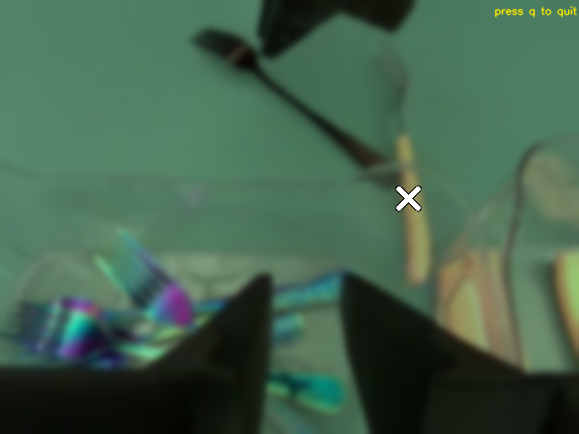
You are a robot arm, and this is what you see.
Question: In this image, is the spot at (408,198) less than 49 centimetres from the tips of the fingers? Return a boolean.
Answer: true

